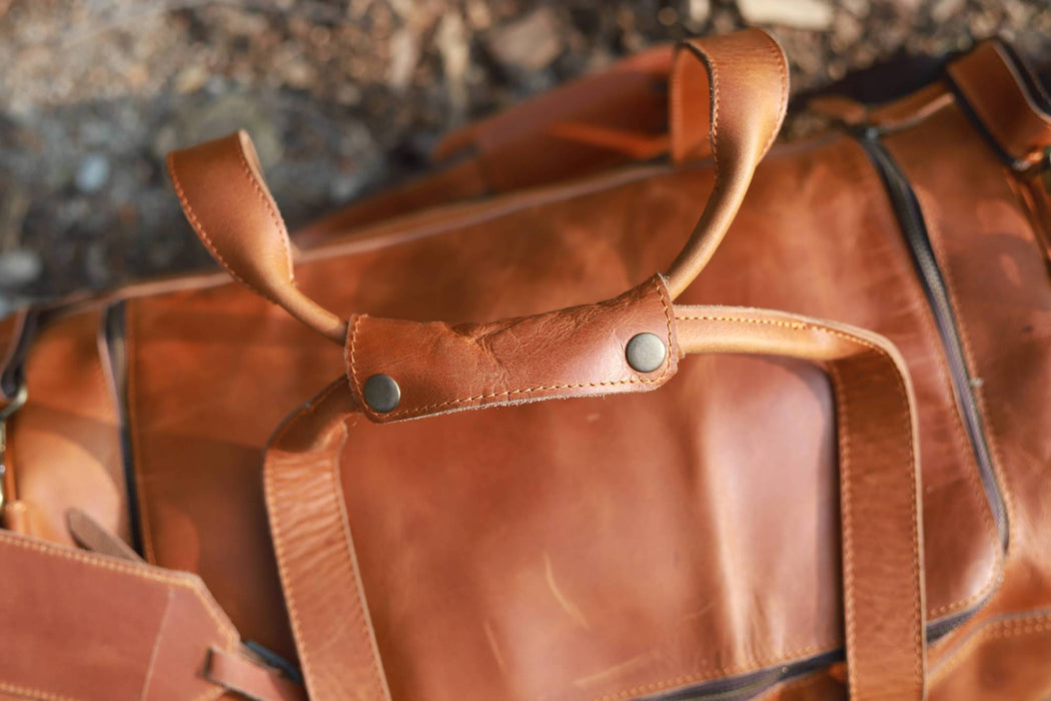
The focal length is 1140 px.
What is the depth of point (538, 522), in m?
0.52
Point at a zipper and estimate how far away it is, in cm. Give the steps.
Position in the image: (947, 333)
Endpoints: (871, 127), (981, 602)
Size in pixels = sqrt((981 - 871)^2 + (602 - 127)^2) = 488 px
Real size: about 22.4 cm
Depth = focal length * real size / size in pixels = 1140 * 22.4 / 488 = 52.3 cm
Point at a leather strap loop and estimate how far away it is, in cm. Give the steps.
Position in the image: (723, 128)
Endpoints: (677, 296), (742, 32)
Size in pixels = sqrt((742 - 677)^2 + (296 - 32)^2) = 272 px
Real size: about 11.4 cm
Depth = focal length * real size / size in pixels = 1140 * 11.4 / 272 = 47.8 cm
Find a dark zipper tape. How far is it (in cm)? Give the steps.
Position in the image: (121, 402)
Endpoints: (112, 304), (140, 553)
Size in pixels = sqrt((140 - 112)^2 + (553 - 304)^2) = 251 px
Real size: about 11.9 cm
Depth = focal length * real size / size in pixels = 1140 * 11.9 / 251 = 54.0 cm
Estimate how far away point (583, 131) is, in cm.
65.5
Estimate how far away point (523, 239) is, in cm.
55.3
